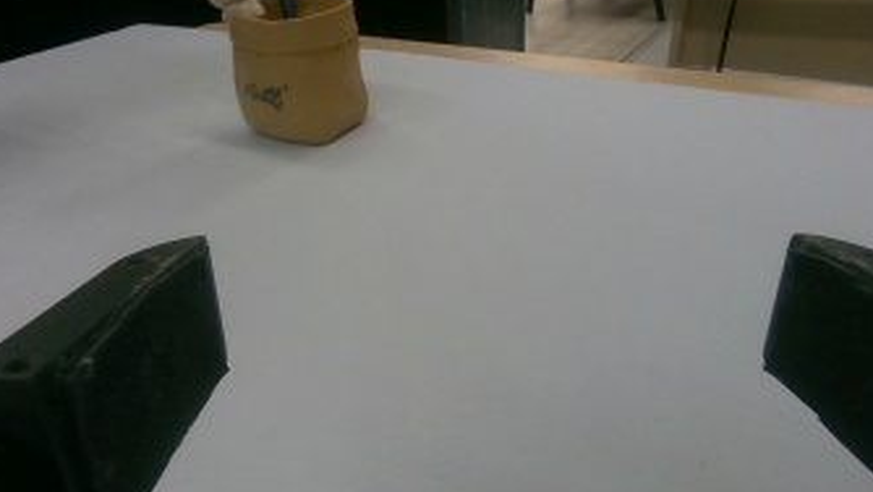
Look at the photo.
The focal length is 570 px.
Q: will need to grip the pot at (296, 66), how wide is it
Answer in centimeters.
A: 7.7 cm
